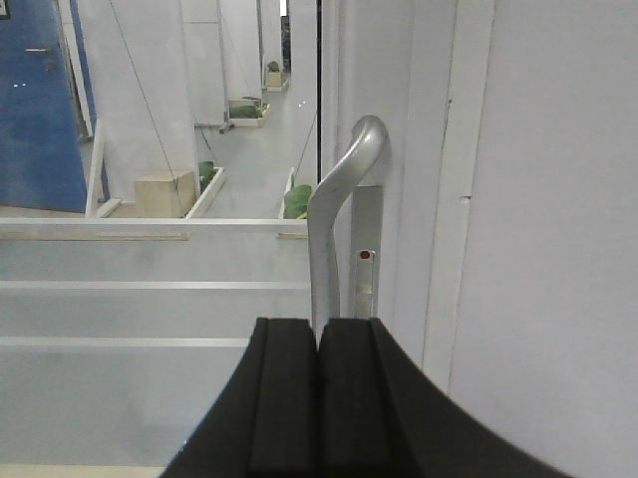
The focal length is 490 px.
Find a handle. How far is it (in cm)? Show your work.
Location: (323, 225)
Edge pixels: (311, 305), (365, 116)
Apparent size = √((365 − 311)² + (305 − 116)²) = 197 px
True size ≈ 16.5 cm
Depth = focal length × true size / apparent size = 490 × 16.5 / 197 = 41.0 cm
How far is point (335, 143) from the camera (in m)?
0.422
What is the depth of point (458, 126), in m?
0.423
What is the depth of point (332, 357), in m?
0.099
